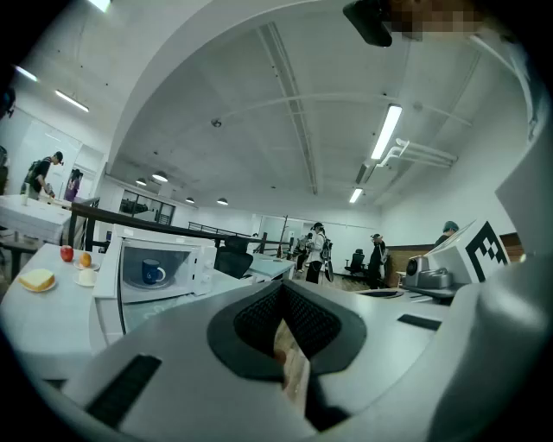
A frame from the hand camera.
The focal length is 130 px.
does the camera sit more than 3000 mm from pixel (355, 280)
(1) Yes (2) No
1
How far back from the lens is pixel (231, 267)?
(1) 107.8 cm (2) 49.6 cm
1
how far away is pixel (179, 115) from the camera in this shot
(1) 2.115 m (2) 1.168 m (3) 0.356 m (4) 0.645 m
1
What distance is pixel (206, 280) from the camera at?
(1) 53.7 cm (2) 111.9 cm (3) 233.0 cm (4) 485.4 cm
1
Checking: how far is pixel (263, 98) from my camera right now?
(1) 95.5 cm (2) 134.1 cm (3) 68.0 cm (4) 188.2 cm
4
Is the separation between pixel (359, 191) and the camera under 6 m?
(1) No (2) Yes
2
